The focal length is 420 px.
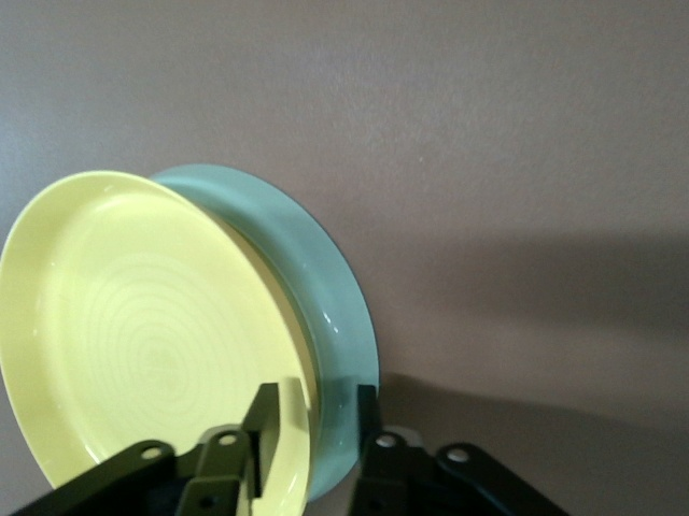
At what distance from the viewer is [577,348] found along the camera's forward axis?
5.50 inches

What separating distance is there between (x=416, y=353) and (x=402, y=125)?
87mm

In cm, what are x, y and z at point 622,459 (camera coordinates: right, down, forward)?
(9.3, 6.8, 14.0)

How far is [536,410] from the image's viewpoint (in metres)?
0.149

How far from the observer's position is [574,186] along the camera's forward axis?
13.3 cm

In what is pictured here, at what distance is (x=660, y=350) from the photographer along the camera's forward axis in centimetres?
13.0

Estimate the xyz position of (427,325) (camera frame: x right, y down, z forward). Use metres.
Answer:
(0.031, 0.025, 0.159)

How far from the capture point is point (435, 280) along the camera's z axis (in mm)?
156

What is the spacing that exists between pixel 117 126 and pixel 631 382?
24.7 centimetres

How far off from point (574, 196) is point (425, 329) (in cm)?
6.9

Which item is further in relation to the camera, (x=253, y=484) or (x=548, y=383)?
(x=548, y=383)

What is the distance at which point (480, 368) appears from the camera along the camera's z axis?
0.503 feet

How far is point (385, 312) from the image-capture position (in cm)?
16.5

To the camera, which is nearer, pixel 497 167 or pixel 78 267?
pixel 497 167

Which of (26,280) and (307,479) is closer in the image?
(307,479)

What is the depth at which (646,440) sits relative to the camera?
0.448ft

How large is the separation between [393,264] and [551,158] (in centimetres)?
6.6

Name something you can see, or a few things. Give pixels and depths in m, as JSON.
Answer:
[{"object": "yellow plate", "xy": [141, 334], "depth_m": 0.208}]
